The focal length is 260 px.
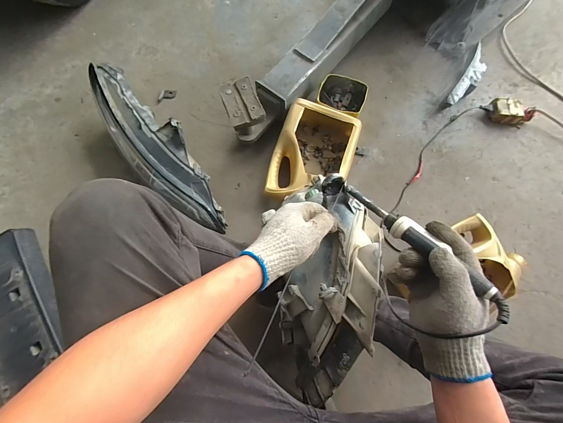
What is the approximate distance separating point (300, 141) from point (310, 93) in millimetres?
160

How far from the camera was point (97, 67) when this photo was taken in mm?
685

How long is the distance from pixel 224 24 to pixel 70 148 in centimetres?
66.2

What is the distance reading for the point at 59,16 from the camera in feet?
3.02

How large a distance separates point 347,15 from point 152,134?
0.63m

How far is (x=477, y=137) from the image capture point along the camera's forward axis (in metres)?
0.83

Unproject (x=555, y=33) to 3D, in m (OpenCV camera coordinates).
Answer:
(1.014, -0.659, 0.975)

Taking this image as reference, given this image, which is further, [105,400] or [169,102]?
[169,102]

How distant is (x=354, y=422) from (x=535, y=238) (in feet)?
2.56

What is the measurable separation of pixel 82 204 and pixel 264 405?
0.29m

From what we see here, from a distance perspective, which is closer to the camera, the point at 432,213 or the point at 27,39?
the point at 432,213

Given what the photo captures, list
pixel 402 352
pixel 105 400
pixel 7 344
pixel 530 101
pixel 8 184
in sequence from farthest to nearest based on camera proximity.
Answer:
1. pixel 530 101
2. pixel 8 184
3. pixel 7 344
4. pixel 402 352
5. pixel 105 400

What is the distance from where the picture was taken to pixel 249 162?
0.78 metres

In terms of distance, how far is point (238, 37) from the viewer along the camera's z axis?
91.6 cm

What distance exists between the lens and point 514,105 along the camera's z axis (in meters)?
0.81

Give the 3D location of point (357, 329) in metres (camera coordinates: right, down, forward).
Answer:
(0.109, 0.168, 0.374)

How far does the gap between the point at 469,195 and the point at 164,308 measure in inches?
33.85

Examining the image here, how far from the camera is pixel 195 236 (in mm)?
376

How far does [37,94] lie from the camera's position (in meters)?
0.81

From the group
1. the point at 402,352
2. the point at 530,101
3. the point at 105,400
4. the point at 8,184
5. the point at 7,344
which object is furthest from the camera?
the point at 530,101

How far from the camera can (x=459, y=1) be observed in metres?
0.87

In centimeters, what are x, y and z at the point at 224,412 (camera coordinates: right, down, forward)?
(-6.2, 21.7, 28.3)
